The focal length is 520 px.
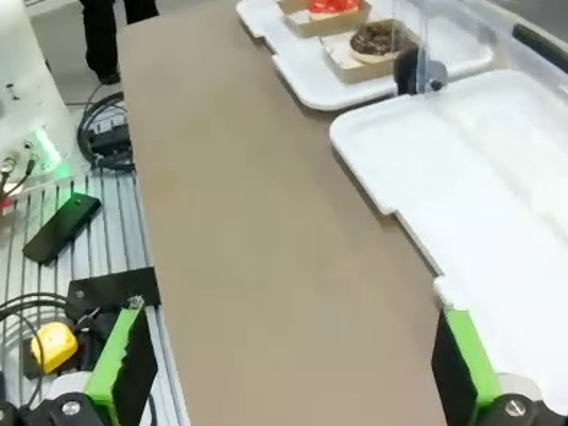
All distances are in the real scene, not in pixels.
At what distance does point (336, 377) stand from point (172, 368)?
0.263 meters

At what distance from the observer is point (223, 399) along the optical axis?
0.436 meters

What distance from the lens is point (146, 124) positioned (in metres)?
0.759

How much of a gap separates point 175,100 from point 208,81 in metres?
0.065

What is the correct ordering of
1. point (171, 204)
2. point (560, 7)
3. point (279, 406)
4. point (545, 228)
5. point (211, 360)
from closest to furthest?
point (279, 406) → point (211, 360) → point (545, 228) → point (171, 204) → point (560, 7)

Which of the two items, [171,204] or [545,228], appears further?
[171,204]

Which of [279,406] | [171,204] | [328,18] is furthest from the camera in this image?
[328,18]

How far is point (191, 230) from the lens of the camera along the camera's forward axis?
588 mm

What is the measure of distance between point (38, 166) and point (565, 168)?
87.5 centimetres

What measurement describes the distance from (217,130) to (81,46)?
9.309 ft

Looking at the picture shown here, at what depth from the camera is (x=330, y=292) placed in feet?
1.649

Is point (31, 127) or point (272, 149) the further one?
point (31, 127)

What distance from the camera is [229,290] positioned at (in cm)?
52.0

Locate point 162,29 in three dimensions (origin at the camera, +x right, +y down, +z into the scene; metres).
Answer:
(-0.247, -0.372, 1.004)

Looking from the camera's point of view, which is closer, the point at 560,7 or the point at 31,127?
the point at 31,127

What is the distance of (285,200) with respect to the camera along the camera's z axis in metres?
0.604

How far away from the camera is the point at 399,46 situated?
25.98 inches

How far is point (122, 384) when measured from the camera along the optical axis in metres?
0.111

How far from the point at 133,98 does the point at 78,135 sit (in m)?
0.218

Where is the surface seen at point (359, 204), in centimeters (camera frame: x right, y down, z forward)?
(8.3, -0.9, 58.0)

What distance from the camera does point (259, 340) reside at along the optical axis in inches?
18.66

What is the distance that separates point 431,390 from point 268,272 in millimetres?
203

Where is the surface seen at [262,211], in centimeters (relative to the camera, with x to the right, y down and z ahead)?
(-2.4, -0.1, 59.4)
